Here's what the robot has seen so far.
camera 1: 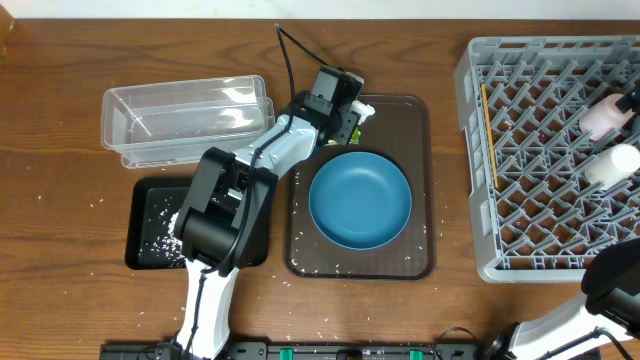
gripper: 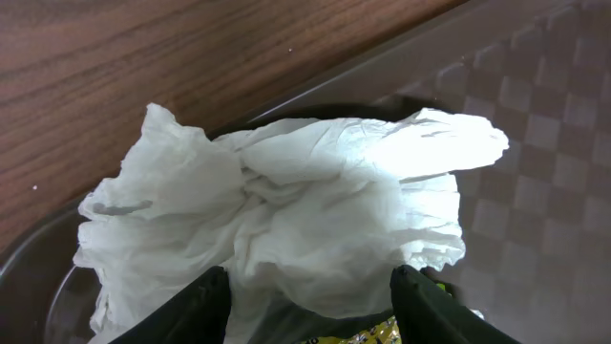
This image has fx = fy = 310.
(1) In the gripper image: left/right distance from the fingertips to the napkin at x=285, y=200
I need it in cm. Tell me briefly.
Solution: 0.6 cm left, more or less.
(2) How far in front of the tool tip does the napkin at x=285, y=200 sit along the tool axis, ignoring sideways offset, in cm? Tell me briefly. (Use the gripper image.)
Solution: Estimated 1.7 cm.
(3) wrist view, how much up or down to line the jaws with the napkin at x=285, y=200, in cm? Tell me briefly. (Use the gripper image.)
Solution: That's 1.9 cm up, gripper frame.
